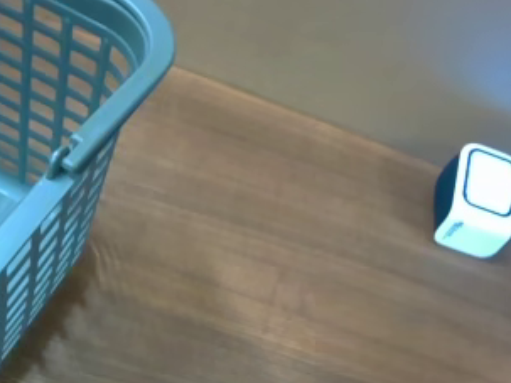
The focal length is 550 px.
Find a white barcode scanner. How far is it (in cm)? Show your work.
Position in the image: (479, 181)
Edge pixels: (472, 255), (481, 145)
Apparent size = √((481 − 472)² + (255 − 145)²) = 110 px
Physical size ≈ 14.4 cm
Depth = focal length × physical size ÷ apparent size = 550 × 14.4 ÷ 110 = 72.0 cm
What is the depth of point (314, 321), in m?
0.616
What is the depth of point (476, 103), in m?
0.731
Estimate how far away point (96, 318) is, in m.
0.554
